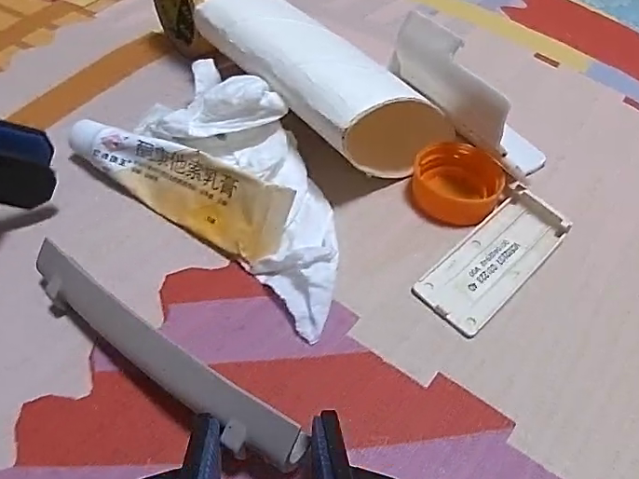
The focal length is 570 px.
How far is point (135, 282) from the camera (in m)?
0.168
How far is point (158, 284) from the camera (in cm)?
16.7
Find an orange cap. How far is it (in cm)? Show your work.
Position in the image: (457, 182)
Edge pixels: (412, 169), (503, 199)
Size in pixels = √((503 − 412)² + (199 − 169)²) = 96 px
Real size ≈ 3.1 cm
Distance from the camera = focal length × real size ÷ size in pixels = 570 × 3.1 ÷ 96 = 18.4 cm
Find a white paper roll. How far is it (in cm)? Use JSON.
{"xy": [314, 75], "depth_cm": 17.3}
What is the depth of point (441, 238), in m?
0.176
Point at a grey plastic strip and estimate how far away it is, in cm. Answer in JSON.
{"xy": [175, 356], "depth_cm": 13.8}
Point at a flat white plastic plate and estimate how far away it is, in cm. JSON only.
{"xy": [496, 267], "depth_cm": 16.8}
